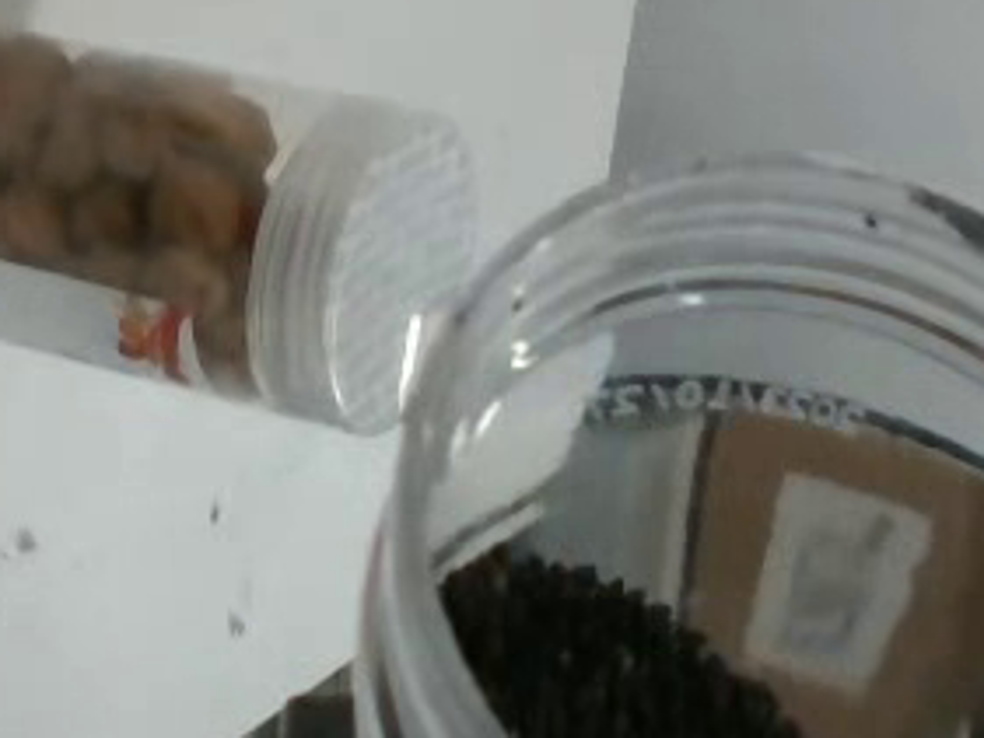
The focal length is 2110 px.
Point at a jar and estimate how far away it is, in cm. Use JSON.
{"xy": [208, 229], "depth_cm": 39.6}
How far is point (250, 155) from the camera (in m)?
0.396
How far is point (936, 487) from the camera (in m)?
0.190
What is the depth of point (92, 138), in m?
0.407
